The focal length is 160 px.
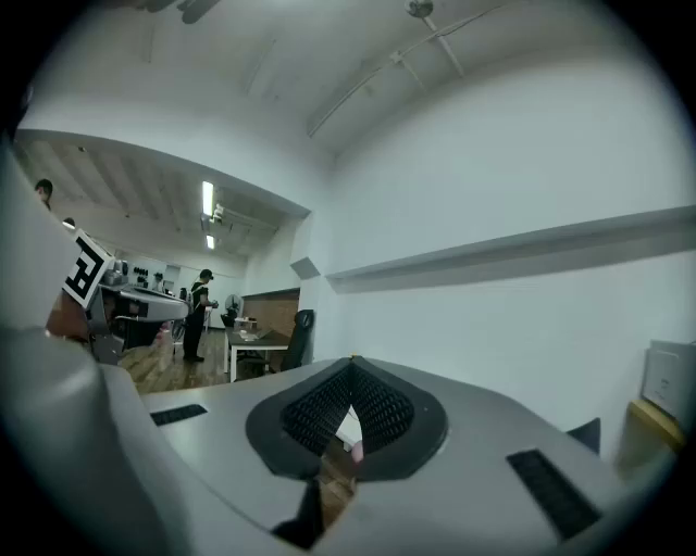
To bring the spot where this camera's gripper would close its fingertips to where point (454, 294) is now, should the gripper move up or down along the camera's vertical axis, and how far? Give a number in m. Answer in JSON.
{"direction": "down", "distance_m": 0.036}

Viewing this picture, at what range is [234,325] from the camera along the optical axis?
2.132 m

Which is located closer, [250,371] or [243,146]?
[243,146]

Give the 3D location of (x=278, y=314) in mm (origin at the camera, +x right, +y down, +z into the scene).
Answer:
(-1155, 599, 2557)

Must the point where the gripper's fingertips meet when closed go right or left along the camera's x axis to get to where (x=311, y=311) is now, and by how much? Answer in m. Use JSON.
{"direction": "left", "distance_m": 0.312}

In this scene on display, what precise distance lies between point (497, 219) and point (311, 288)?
1.443m

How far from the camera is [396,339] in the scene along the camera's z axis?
0.986 m

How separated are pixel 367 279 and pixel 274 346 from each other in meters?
1.223

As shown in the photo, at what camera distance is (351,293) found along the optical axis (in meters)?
1.380

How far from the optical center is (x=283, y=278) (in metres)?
2.327

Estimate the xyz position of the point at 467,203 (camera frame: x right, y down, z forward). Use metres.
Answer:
(0.573, -0.363, 0.658)

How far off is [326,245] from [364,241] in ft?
1.566

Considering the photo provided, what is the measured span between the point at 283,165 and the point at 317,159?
0.483 meters

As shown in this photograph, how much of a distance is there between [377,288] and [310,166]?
1510 mm

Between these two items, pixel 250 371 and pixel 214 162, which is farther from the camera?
pixel 250 371

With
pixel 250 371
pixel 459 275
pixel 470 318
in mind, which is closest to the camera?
pixel 470 318

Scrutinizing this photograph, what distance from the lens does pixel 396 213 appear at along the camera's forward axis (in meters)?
0.986

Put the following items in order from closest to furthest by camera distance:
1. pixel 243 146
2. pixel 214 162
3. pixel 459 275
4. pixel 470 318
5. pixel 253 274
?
1. pixel 470 318
2. pixel 459 275
3. pixel 214 162
4. pixel 243 146
5. pixel 253 274

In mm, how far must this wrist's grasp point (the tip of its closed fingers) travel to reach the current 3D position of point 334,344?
1404

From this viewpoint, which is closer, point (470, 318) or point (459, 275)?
point (470, 318)

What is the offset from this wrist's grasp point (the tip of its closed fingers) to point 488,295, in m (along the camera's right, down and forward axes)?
(0.688, 0.034, 0.551)

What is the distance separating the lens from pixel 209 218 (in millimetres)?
2812

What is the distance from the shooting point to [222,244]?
16.328 feet

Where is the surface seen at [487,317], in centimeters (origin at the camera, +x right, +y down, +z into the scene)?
(66.5, 19.0, 64.0)

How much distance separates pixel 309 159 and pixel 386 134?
87.2cm

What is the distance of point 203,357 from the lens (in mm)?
2395

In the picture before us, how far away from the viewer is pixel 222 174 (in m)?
1.009
